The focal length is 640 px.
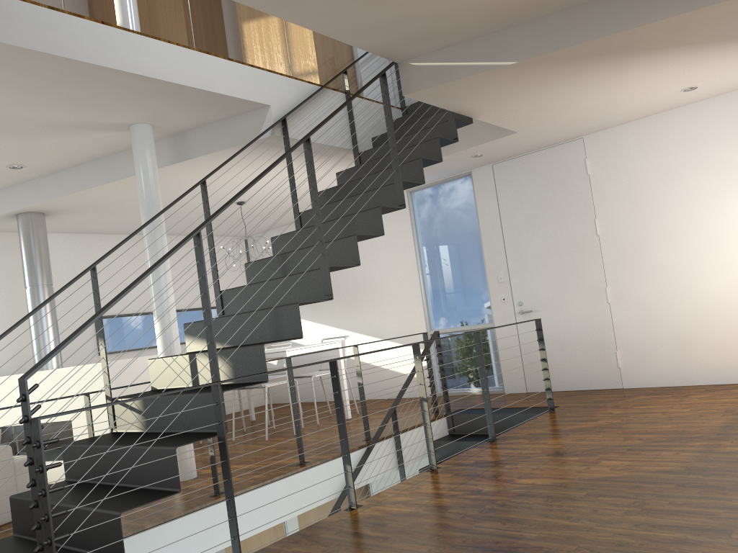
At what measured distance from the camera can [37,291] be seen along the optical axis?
5410 millimetres

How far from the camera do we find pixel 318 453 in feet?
14.2

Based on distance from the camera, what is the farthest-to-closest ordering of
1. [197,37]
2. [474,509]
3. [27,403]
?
[197,37] > [474,509] > [27,403]

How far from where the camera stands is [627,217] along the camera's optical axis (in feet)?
17.5

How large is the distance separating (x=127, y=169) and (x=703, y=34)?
3.93 meters

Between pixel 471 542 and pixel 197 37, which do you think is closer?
pixel 471 542

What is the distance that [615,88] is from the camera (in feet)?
14.2

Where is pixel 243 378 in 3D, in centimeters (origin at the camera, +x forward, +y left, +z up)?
(260, 51, -35)

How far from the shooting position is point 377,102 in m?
5.27

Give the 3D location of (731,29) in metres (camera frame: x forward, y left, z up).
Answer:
(3.59, -2.04, 1.48)

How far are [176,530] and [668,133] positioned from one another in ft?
15.0

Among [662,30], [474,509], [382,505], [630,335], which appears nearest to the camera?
[474,509]

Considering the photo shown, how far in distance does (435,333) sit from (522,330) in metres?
1.06

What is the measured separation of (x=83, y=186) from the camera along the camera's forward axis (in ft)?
16.4

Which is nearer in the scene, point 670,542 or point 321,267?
point 670,542

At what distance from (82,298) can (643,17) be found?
18.5ft

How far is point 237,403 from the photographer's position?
788 centimetres

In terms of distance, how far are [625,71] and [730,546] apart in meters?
3.02

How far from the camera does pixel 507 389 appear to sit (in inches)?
241

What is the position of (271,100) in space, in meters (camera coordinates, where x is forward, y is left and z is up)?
(4.32, 0.66, 1.30)

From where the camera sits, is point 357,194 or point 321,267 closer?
point 321,267

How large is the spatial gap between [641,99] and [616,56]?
1.08 metres

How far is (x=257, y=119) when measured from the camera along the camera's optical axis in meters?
4.36
